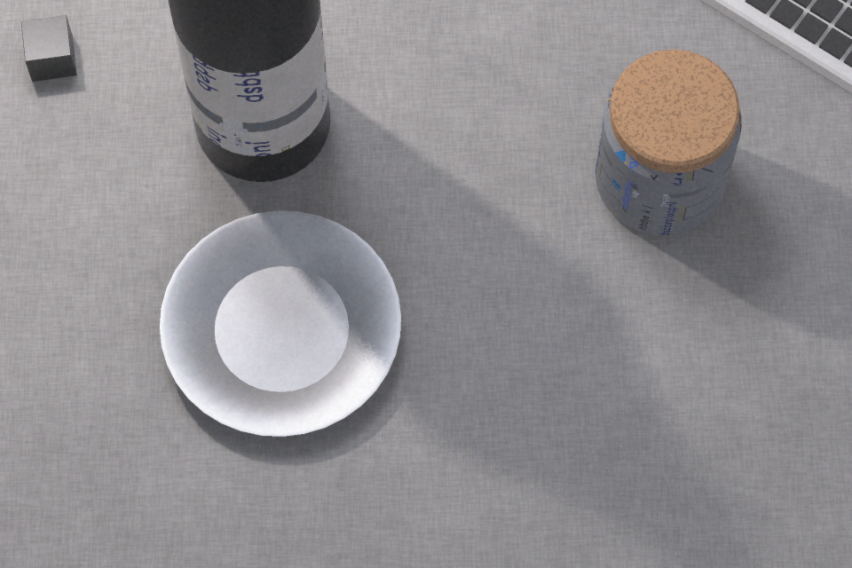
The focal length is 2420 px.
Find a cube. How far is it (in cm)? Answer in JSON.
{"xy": [49, 48], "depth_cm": 156.0}
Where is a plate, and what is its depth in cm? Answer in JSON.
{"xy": [280, 323], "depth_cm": 151.8}
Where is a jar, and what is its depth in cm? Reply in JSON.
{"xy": [667, 142], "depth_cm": 144.9}
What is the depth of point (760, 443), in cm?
149.2
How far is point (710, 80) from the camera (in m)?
1.465
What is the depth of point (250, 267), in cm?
153.0
